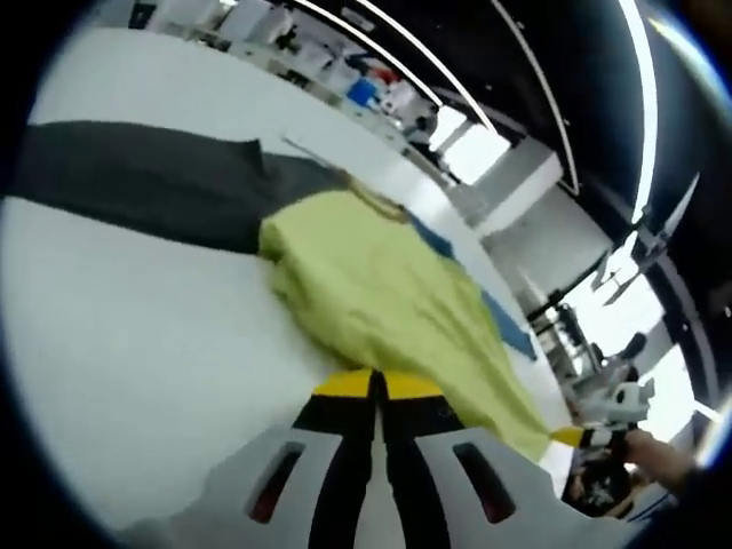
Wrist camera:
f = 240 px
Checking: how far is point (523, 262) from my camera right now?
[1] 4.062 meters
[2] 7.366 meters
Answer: [1]
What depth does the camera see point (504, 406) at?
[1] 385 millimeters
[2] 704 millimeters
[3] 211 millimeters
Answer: [3]
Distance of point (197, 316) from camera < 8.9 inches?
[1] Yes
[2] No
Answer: [1]
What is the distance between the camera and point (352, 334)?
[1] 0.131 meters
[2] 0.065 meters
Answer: [1]
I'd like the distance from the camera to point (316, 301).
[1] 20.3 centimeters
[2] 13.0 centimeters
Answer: [2]
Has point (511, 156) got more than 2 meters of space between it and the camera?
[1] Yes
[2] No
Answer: [1]
